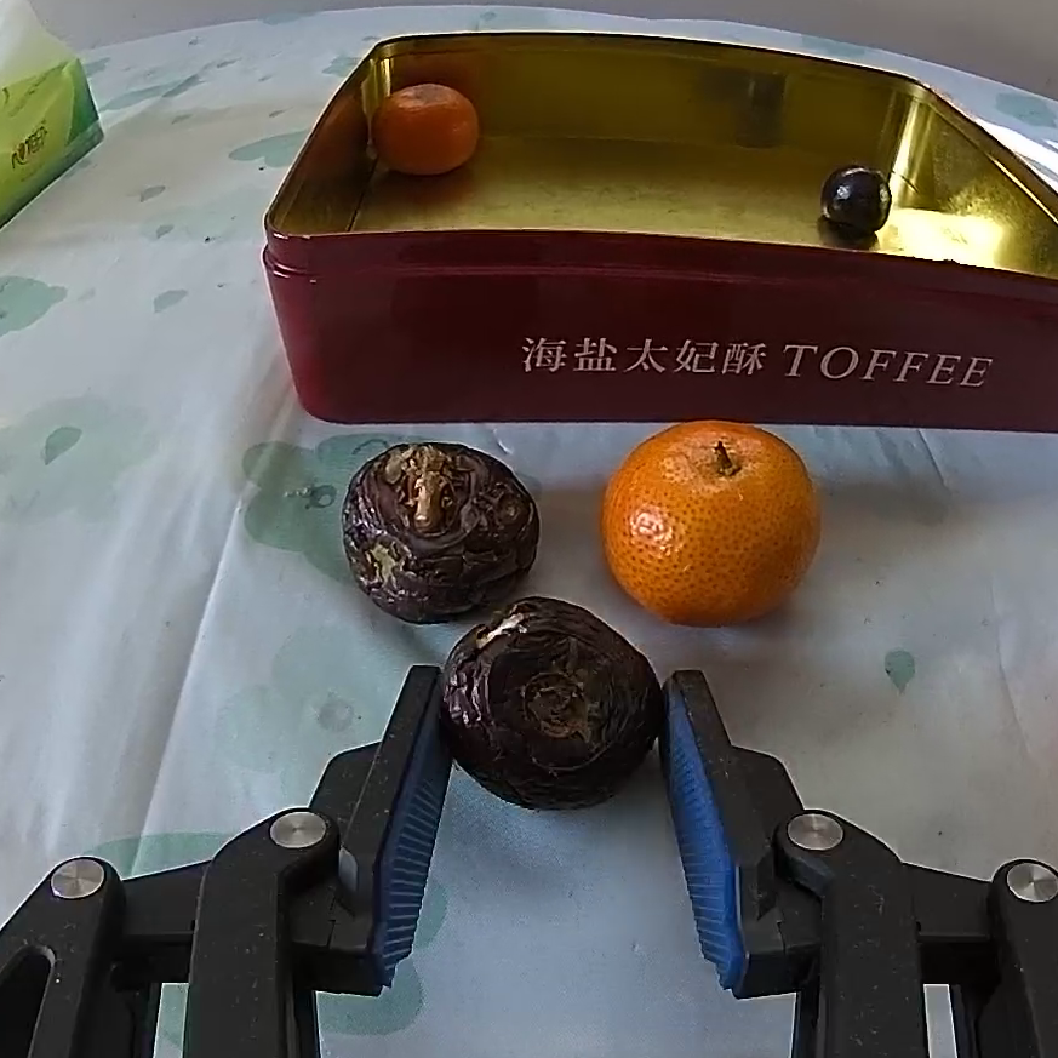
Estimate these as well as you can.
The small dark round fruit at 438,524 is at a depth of 13.3 centimetres.
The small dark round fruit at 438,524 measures 3.8 centimetres across.
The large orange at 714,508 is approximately 4.1 centimetres in width.
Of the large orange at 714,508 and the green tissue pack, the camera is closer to the large orange.
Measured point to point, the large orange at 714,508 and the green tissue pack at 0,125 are 35.1 centimetres apart.
